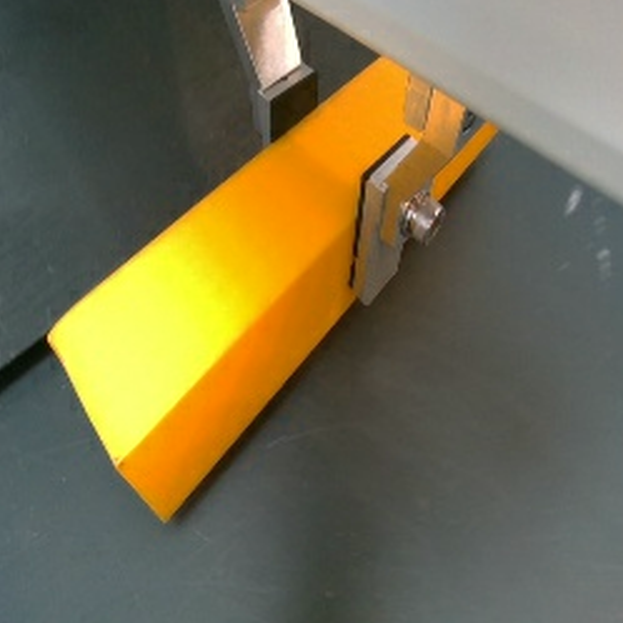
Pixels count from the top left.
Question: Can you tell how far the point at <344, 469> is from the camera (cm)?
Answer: 13.0

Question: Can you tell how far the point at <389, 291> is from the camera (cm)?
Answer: 16.6

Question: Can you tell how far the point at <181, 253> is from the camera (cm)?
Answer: 12.1

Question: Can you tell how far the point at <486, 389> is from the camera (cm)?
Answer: 14.4

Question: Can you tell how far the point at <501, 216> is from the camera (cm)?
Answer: 18.7

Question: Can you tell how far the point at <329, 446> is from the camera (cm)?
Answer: 13.4

